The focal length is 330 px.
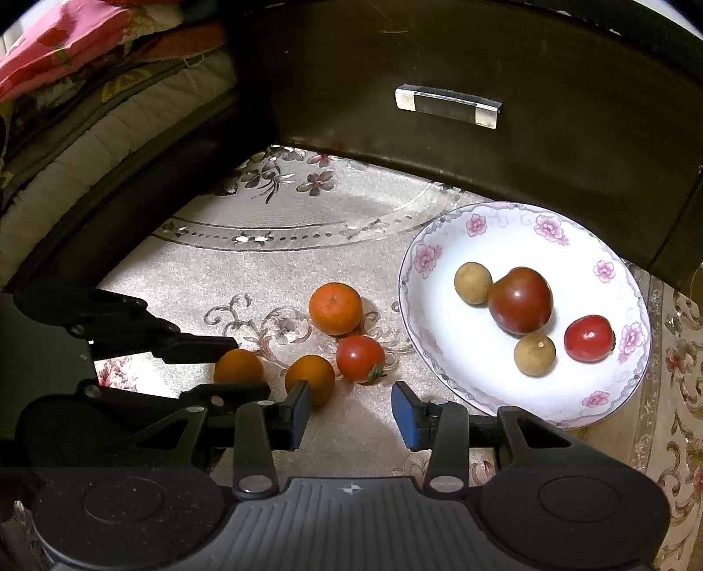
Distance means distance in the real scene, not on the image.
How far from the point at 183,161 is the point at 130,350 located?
28.5cm

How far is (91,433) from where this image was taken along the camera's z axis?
8.1cm

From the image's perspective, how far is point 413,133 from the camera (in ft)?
0.907

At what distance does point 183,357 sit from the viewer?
0.173m

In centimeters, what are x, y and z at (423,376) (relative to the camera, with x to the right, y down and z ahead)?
(4.4, 4.1, 19.8)

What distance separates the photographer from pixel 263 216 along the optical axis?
308 millimetres

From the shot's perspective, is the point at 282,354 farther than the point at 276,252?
No

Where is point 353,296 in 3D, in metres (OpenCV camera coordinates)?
(0.000, -0.009, 0.210)

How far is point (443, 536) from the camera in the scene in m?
0.041

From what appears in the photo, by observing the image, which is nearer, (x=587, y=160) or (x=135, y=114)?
(x=587, y=160)

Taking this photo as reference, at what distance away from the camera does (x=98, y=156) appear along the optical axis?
0.234 m

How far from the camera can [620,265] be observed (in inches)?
7.23

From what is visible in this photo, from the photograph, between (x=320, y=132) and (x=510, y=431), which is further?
(x=320, y=132)

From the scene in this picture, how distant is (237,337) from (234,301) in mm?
34

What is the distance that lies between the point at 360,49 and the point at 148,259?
29.5cm

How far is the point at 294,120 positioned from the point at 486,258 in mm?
277

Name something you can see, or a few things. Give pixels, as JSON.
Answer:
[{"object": "small orange fruit", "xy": [309, 378]}]

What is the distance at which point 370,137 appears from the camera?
30.7cm
